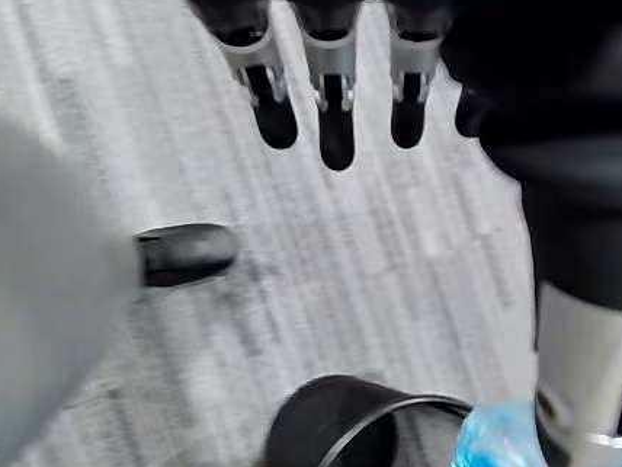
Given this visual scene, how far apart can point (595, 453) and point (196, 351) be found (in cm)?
51.5

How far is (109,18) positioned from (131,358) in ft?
1.317

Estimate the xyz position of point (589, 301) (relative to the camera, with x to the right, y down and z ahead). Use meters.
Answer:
(0.040, 0.010, 0.058)

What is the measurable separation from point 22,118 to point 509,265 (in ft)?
2.205

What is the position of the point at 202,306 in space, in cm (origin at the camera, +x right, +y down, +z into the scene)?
(-12.9, 8.9, 55.7)

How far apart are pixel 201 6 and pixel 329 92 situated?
0.070m

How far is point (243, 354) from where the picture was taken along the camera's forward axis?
0.560 metres

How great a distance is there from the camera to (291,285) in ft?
1.913

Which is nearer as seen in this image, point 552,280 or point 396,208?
point 552,280

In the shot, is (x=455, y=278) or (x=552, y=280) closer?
(x=552, y=280)

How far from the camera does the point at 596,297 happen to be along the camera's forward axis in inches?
2.23

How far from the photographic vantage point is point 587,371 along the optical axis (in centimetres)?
6.8

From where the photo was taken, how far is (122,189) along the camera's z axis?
550 mm

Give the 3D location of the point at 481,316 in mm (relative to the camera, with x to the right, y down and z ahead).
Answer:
(265, 129, 646)

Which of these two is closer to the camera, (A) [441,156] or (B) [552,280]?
(B) [552,280]

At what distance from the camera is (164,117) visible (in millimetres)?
570

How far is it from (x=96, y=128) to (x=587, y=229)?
58.4 cm

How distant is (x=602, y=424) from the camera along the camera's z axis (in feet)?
0.246

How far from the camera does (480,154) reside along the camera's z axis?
683 mm

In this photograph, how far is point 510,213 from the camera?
0.686m

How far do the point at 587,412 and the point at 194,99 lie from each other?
579 mm
